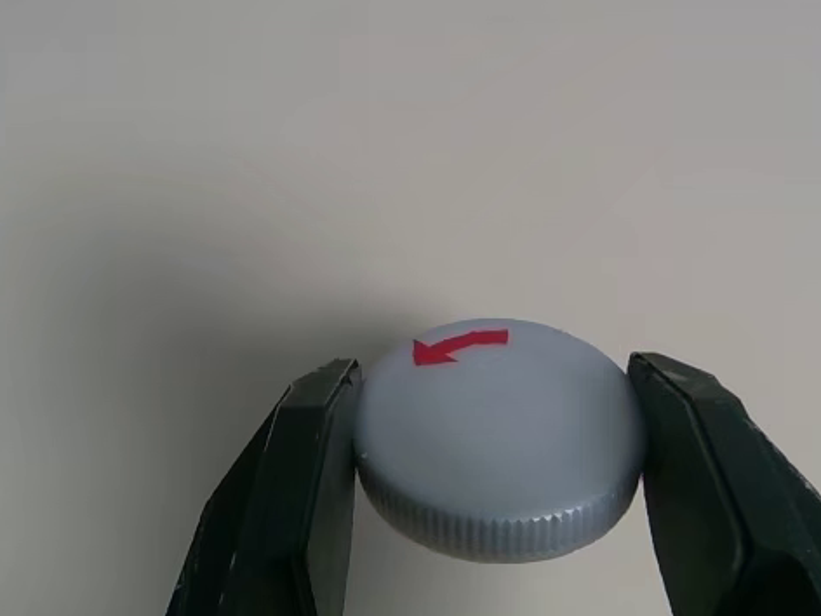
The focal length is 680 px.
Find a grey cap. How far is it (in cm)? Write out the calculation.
Pixel: (501, 432)
Edges: (355, 441), (642, 441)
Span in the image = 642 - 355 = 287 px
Physical span ≈ 4.6 cm
Distance from the camera = focal length · physical span / span in the image = 680 · 4.6 / 287 = 10.9 cm
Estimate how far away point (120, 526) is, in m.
0.174
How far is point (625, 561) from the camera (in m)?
0.179
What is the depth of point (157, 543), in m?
0.172
